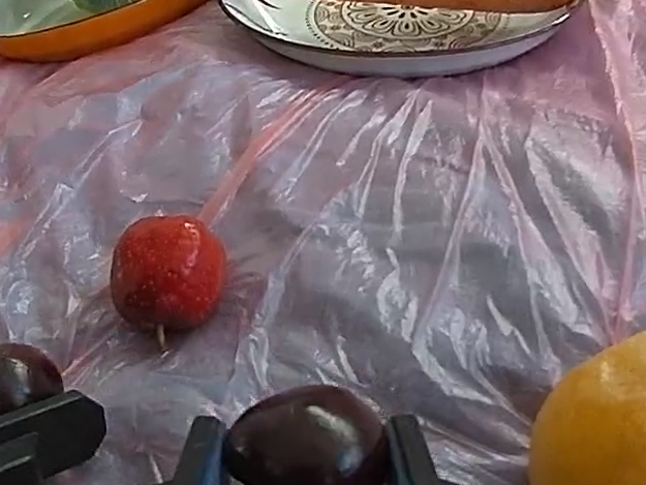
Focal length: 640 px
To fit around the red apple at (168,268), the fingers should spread 0.03 m.
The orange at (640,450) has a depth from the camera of 0.10 m.
